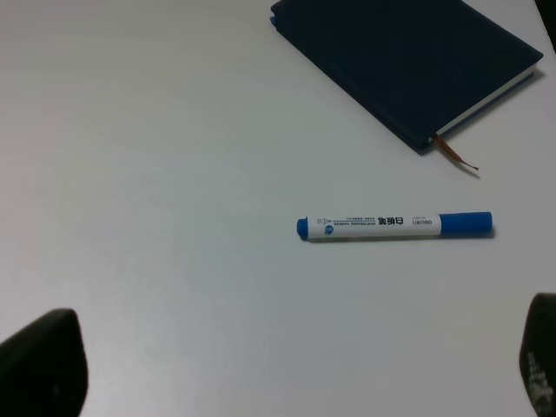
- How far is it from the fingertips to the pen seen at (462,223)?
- 29 cm
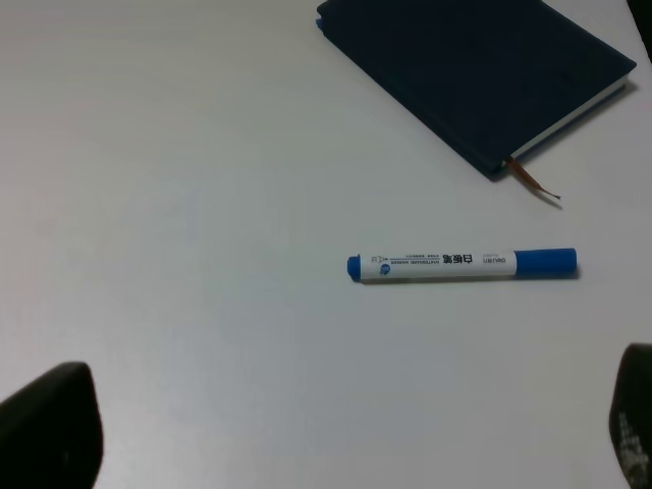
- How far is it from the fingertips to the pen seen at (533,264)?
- 29 cm
